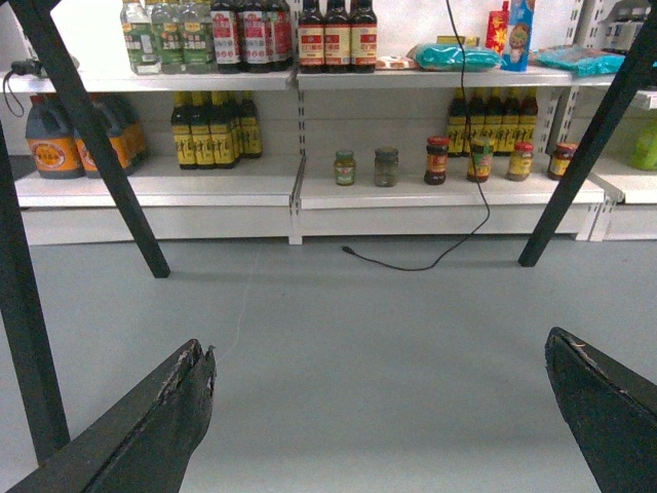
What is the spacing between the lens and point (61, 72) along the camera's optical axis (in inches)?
28.55

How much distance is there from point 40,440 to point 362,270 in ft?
2.614

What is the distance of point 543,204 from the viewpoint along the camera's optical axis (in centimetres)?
122.7

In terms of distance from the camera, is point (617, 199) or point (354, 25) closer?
point (354, 25)

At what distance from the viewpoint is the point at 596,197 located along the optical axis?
1.206 metres

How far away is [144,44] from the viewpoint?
110.1 centimetres

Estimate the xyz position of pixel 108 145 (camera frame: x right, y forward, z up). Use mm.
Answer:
(-472, 856, 228)

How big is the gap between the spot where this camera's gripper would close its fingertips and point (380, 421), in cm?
71.5

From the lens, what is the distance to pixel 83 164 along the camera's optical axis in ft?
4.262

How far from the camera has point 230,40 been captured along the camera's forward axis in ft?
3.663

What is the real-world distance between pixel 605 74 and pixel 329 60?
0.728 meters

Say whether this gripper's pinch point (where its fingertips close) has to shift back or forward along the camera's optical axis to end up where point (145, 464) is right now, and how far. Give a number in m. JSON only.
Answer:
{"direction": "back", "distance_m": 0.026}

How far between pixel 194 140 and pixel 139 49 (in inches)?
11.69

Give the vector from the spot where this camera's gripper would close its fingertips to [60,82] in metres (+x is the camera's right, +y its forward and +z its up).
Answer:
(-0.502, 0.637, 0.332)

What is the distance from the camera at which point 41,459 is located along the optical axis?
0.669 meters

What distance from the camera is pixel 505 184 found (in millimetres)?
1264

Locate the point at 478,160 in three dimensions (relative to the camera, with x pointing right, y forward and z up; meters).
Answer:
(0.429, 1.242, 0.284)

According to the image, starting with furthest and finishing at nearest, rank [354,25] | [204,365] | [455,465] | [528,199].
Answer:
1. [528,199]
2. [354,25]
3. [455,465]
4. [204,365]

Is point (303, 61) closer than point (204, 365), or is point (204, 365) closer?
point (204, 365)

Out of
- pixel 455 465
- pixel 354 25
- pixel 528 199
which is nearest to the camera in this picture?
pixel 455 465

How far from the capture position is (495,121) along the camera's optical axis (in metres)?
1.426

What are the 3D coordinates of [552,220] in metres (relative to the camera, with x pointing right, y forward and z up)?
(0.556, 1.056, 0.089)

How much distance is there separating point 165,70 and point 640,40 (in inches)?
43.64

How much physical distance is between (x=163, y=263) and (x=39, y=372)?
0.530m

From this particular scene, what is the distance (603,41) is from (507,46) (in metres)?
0.481

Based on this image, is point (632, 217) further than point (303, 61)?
Yes

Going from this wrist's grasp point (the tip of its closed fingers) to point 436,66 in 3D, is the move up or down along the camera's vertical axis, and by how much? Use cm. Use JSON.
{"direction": "up", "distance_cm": 52.5}
